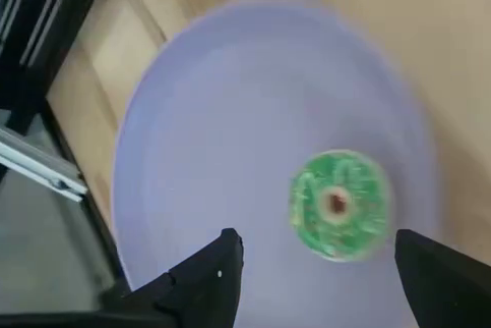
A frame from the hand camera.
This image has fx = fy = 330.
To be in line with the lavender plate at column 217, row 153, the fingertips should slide 5 centimetres left.
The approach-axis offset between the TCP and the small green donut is 4 centimetres.
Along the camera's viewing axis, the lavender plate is 19 centimetres out.
